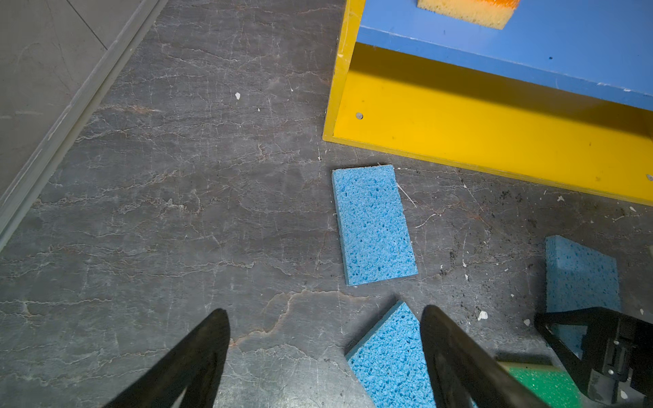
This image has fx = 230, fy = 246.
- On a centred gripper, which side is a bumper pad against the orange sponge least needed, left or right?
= left
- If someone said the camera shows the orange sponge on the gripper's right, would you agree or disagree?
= agree
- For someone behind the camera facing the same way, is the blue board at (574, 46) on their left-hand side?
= no
